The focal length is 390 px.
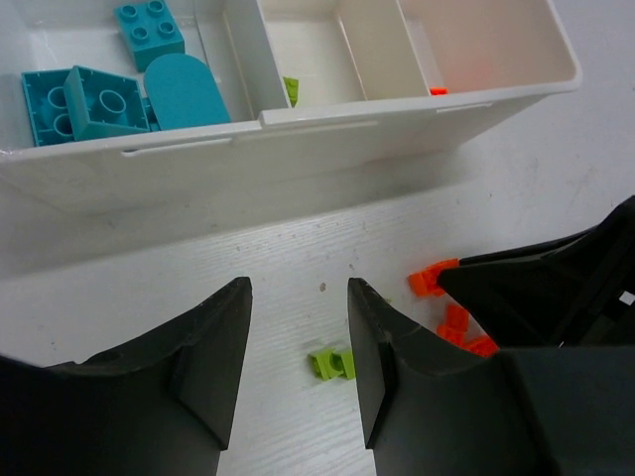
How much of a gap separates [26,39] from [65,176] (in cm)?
13.3

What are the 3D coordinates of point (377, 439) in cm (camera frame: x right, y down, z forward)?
(1.3, 4.4, 8.7)

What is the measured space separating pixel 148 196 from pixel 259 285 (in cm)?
8.1

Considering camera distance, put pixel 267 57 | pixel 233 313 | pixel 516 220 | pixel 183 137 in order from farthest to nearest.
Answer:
pixel 516 220 > pixel 267 57 > pixel 183 137 > pixel 233 313

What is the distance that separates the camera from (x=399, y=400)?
66 millimetres

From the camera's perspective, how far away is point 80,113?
0.186 metres

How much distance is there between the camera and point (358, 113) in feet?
0.571

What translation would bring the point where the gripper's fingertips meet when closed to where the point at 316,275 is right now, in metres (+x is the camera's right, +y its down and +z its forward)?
(0.003, 0.004, 0.100)

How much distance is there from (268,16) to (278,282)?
0.189m

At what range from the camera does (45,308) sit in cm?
20.2

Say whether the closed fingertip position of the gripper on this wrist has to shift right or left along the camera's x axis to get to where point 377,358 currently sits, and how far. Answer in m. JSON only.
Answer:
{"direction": "right", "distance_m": 0.018}

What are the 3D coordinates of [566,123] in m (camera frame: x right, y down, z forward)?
(0.226, -0.111, 0.353)

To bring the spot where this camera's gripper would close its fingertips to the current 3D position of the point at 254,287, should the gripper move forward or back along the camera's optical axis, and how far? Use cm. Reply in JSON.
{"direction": "forward", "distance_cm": 8.7}

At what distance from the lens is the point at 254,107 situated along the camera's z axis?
24.9cm

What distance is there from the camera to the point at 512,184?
1.040 feet

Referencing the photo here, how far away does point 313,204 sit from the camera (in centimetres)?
26.0

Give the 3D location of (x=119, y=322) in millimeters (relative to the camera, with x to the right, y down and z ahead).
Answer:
(-109, 43, 210)

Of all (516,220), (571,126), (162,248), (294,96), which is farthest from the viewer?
(571,126)

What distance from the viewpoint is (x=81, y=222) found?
0.708ft

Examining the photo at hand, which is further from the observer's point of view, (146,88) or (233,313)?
(146,88)

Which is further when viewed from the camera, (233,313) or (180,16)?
(180,16)

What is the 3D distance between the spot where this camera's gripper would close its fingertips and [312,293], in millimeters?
98

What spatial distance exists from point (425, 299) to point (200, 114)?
0.610 feet

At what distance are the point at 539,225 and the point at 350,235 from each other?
0.168 metres

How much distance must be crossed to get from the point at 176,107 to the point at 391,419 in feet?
0.649

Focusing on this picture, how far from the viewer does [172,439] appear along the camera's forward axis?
6.8 centimetres

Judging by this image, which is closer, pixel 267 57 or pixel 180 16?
pixel 267 57
